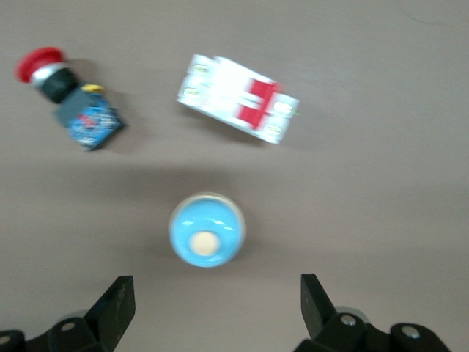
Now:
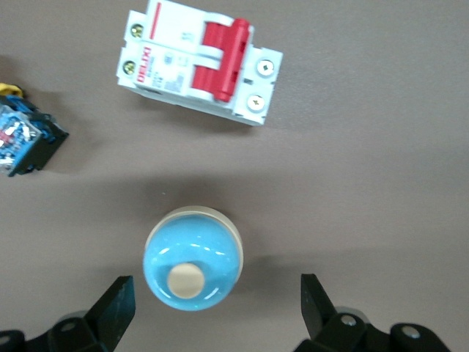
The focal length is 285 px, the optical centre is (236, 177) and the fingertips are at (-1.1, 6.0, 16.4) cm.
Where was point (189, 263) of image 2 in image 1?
[207, 231]
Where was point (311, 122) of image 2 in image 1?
[307, 145]
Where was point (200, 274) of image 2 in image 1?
[214, 240]
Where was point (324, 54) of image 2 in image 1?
[325, 98]
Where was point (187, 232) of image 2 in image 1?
[206, 210]
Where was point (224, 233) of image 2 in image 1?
[233, 215]
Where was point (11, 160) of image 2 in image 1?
[90, 140]
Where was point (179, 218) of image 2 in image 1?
[200, 200]
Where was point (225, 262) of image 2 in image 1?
[231, 235]
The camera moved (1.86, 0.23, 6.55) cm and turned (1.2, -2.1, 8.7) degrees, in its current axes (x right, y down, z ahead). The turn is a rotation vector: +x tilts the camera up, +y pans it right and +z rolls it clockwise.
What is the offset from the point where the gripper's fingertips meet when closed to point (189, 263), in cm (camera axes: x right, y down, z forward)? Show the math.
Match in image 1: (207, 231)
Lens distortion: small
Corrected for the turn = (207, 231) rotated by (-1.2, 2.1, -8.7) degrees = (226, 240)
Shift in x = 226 - 189 = 37 px
Pixels from centre = 226 - 236 = -10 px
Depth = (focal length × move right - pixels from centre × move ahead) / shift = (285 × 1.86 - (-10) × 6.55) / 37 = (530.1 - (-65.5)) / 37 = 595.6 / 37 = 16.1 cm
Right of the camera = (x - centre x) × depth / focal length = (189 - 236) × 16.1 / 285 = -2.7 cm
Down from the camera = (y - centre y) × depth / focal length = (263 - 177) × 16.1 / 285 = 4.9 cm
Offset = (right, down, depth) - fingertips = (-2.7, 4.9, 16.1) - (-1.1, 6.0, 16.4) = (-1.6, -1.1, -0.3) cm
Between the fingers? maybe
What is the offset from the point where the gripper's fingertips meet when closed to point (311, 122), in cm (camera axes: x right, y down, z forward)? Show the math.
Match in image 1: (307, 145)
Lens distortion: small
Corrected for the turn = (307, 145) rotated by (-1.2, 2.1, -8.7) degrees = (313, 140)
Shift in y = 140 - 122 = 18 px
Pixels from centre = 140 - 177 = -37 px
Depth = (focal length × move down - pixels from centre × move ahead) / shift = (285 × 0.23 - (-37) × 6.55) / 18 = (65.55 - (-242.35)) / 18 = 307.9 / 18 = 17.1 cm
Right of the camera = (x - centre x) × depth / focal length = (311 - 236) × 17.1 / 285 = 4.5 cm
Down from the camera = (y - centre y) × depth / focal length = (122 - 177) × 17.1 / 285 = -3.3 cm
Offset = (right, down, depth) - fingertips = (4.5, -3.3, 17.1) - (-1.1, 6.0, 16.4) = (5.6, -9.3, 0.7) cm
Between the fingers? no
